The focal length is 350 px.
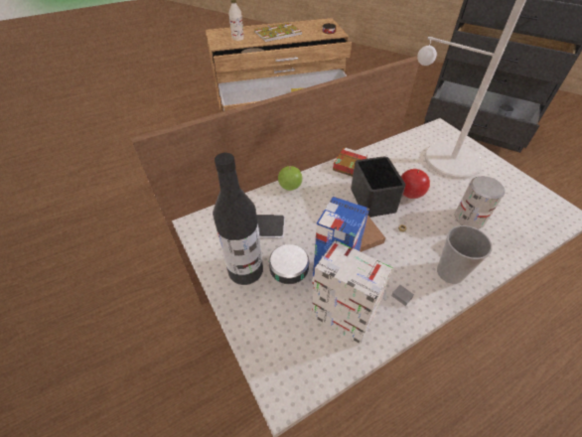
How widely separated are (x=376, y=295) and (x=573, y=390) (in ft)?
3.96

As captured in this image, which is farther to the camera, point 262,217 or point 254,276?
point 262,217

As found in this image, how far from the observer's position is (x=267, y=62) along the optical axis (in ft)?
6.59

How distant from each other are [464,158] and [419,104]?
1680 millimetres

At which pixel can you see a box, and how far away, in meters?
[348, 161], 0.952 meters

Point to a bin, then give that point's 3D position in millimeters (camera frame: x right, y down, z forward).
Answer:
[377,179], at (231, -104, 919)

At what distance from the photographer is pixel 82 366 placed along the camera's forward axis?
1274mm

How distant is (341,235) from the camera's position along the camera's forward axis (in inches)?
22.58

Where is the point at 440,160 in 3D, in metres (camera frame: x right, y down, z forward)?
(0.423, -0.165, 0.975)

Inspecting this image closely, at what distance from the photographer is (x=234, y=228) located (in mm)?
592

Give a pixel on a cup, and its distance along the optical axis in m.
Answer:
(467, 245), 0.712 m

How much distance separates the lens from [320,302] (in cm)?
61.7

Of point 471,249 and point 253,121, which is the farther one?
point 253,121

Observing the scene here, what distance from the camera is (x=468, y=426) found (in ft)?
3.69

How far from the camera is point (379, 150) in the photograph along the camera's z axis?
103.0 centimetres

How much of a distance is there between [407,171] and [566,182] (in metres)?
1.64

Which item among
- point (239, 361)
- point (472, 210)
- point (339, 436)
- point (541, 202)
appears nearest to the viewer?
point (239, 361)

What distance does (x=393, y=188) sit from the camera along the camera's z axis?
793mm

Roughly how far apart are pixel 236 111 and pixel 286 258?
0.44 metres

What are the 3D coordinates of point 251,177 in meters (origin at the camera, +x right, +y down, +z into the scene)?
(-0.124, -0.131, 1.106)
